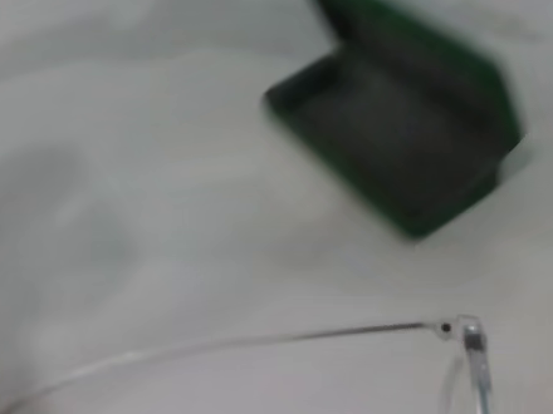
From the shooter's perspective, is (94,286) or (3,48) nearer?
(94,286)

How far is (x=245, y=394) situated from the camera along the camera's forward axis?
0.374 meters

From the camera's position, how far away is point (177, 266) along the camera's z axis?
0.441 m

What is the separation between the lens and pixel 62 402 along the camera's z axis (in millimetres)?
393

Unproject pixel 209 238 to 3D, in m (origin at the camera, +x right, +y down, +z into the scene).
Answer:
(-0.040, 0.019, 0.451)

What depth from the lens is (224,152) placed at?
0.503 m

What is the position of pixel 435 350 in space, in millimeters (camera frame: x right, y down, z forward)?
(76, 69, 370)

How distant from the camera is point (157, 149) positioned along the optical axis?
52.0cm

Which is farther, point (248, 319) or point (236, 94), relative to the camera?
point (236, 94)

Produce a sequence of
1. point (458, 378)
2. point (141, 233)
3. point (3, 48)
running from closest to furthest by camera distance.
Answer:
point (458, 378)
point (141, 233)
point (3, 48)

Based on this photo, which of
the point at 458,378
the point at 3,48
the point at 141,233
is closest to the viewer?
the point at 458,378

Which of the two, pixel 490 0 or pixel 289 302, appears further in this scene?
pixel 490 0

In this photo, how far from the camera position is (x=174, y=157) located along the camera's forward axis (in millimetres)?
511

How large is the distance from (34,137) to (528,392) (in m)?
0.385

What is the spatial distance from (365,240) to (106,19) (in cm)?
35.3

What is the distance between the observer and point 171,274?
17.26 inches

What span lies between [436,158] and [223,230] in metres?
0.132

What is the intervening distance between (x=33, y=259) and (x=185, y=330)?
124 mm

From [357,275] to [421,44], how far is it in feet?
0.432

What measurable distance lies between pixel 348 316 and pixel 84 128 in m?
0.265

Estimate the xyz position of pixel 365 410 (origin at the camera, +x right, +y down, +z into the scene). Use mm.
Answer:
(41, 94, 356)

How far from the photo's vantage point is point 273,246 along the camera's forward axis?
1.433 feet

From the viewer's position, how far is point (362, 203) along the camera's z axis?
0.445m
